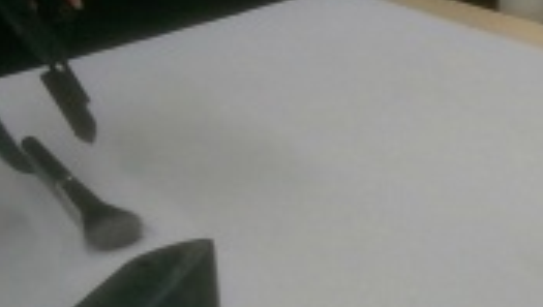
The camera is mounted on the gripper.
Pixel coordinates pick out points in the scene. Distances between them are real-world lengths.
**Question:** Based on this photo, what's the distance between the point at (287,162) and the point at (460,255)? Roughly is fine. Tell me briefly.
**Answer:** Roughly 138 millimeters.

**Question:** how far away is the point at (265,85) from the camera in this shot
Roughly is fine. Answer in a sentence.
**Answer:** The point at (265,85) sits about 521 millimeters away.

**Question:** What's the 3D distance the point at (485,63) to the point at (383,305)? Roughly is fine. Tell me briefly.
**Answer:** Straight line: 282 millimeters.

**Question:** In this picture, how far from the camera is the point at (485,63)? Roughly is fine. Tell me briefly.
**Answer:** Maybe 506 millimeters.

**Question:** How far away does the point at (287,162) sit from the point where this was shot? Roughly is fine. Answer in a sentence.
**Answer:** The depth is 413 millimeters.

